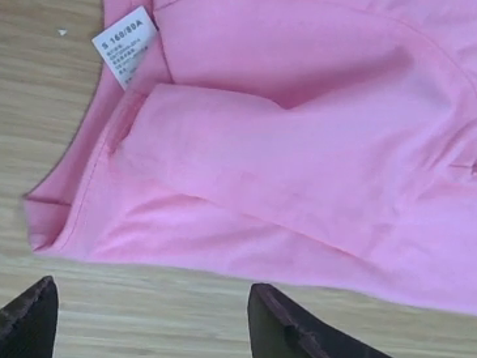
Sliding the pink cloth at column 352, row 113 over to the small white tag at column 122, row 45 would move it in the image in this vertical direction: up.
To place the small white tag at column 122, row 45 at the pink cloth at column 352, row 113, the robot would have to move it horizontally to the right in the image.
